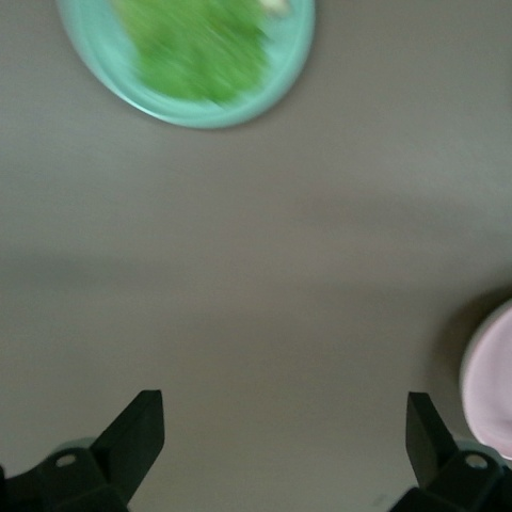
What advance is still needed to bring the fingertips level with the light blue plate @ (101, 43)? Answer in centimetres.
19.9 centimetres.
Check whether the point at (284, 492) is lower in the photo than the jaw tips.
Yes.
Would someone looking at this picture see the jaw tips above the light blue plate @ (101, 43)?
No.
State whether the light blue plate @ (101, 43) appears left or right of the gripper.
Left.
